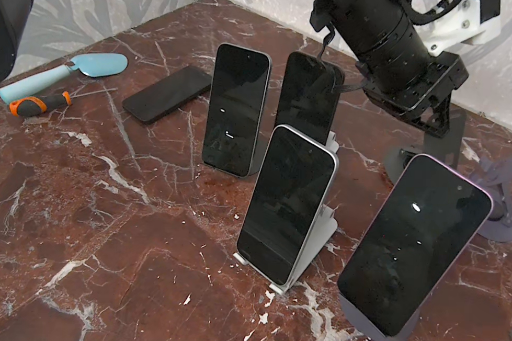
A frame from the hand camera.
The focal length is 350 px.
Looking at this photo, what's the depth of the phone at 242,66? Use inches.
16.4
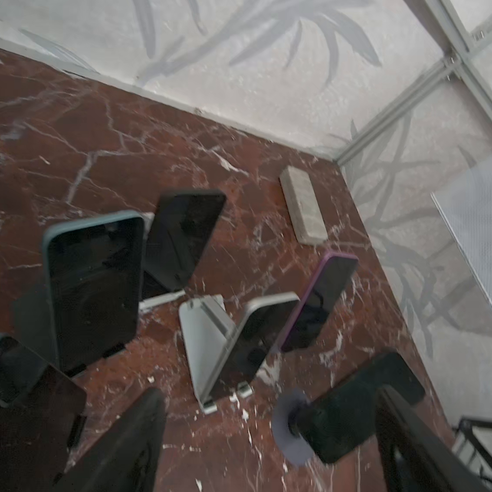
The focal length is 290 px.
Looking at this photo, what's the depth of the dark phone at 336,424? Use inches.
13.4
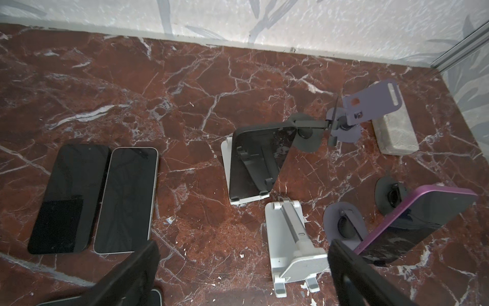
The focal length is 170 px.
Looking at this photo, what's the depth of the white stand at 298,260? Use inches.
7.4
